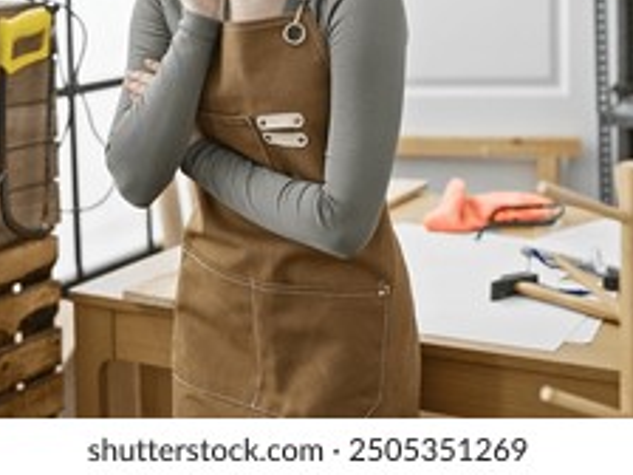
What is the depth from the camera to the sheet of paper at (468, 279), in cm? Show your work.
Edges: (414, 298), (599, 323)
Actual size parallel to the image plane: about 25.8 cm
Size in pixels = sqrt((599 - 414)^2 + (323 - 298)^2) = 187 px
Focal length: about 1270 px
Distance = focal length * actual size / size in pixels = 1270 * 25.8 / 187 = 175.2 cm
